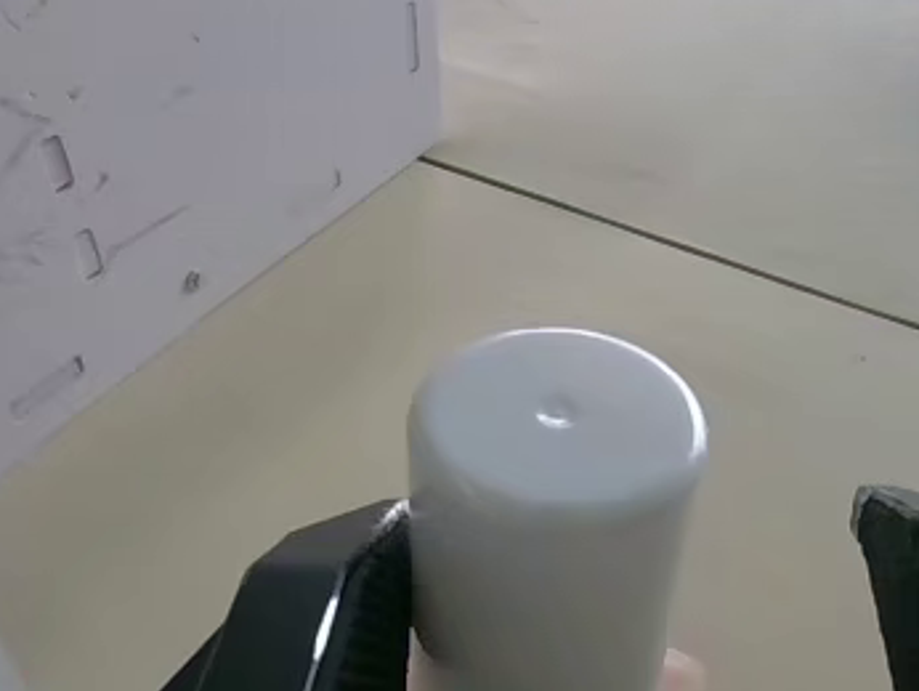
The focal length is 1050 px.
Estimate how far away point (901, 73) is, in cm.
37.2
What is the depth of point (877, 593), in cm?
10.1
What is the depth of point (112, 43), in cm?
20.6
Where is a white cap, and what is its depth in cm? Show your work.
Location: (553, 437)
Edges: (415, 576), (673, 576)
Span in pixels = 673 - 415 = 258 px
Real span ≈ 2.3 cm
Depth = focal length * real span / span in pixels = 1050 * 2.3 / 258 = 9.4 cm
